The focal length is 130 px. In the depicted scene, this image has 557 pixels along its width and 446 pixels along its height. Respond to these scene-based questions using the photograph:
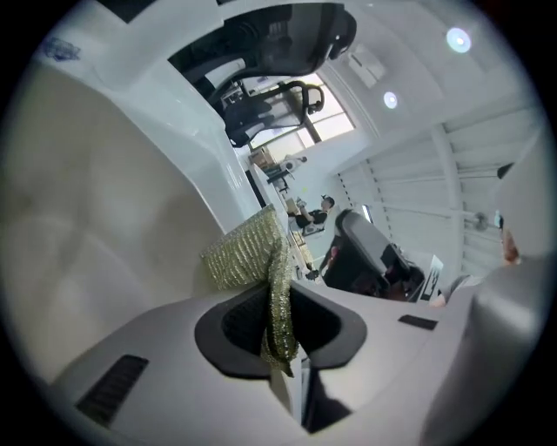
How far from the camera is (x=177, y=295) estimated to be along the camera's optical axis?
0.101m

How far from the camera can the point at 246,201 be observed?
263 millimetres

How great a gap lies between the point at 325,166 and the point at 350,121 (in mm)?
2448

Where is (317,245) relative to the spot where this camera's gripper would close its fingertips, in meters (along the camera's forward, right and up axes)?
(3.884, 1.236, -0.760)

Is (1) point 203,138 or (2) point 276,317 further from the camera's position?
(1) point 203,138

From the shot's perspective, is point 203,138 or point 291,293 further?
point 203,138

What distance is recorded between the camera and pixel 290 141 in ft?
14.569

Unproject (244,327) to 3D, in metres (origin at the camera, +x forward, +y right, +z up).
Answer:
(0.071, -0.021, -0.071)

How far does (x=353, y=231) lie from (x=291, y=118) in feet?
3.945

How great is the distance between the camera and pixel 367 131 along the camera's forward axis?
3737mm

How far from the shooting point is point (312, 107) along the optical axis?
0.838 m

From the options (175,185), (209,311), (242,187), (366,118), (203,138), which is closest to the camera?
(209,311)

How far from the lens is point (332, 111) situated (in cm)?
418.8

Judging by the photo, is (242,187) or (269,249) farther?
(242,187)

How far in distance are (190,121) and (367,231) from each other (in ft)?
0.966

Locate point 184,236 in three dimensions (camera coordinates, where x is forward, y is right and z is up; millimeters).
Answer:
(115, -94, -17)

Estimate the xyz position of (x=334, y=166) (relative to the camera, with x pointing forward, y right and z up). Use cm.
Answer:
(430.8, 203.9, 188.7)

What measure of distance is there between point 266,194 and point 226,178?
42.7 cm

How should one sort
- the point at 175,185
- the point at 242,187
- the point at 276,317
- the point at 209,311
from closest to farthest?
the point at 209,311 < the point at 276,317 < the point at 175,185 < the point at 242,187

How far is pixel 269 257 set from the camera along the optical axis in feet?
0.377

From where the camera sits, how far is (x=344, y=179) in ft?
14.446

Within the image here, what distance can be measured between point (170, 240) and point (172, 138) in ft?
0.444

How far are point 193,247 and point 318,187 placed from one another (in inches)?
187.09

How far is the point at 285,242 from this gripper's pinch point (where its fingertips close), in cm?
3.3

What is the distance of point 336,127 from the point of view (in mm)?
4331

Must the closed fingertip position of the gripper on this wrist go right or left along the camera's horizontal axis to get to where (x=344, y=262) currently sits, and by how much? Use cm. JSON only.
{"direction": "right", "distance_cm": 7.2}

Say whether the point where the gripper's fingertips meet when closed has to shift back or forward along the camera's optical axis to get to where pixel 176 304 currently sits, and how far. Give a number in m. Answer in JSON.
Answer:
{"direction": "back", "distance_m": 0.051}
